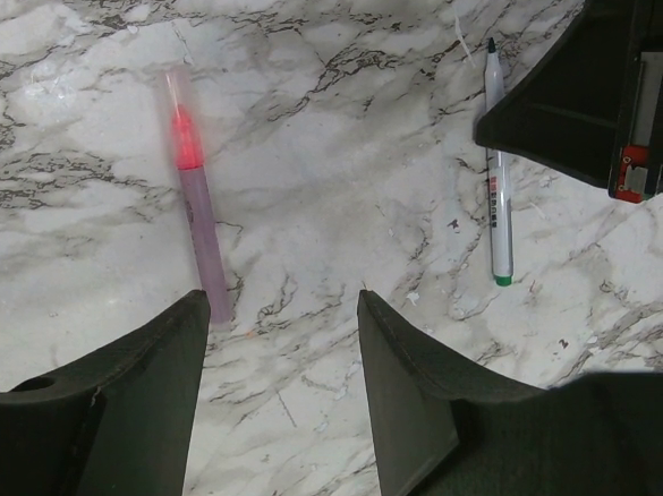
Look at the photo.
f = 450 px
**Where is the pink pen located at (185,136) left-right relative to the gripper fingers, and how far, in cm? Just the number. Positive means right.**
-4.3

**Please report the distance between the lens and the pink pen. Use cm. Just the number.**
18.6

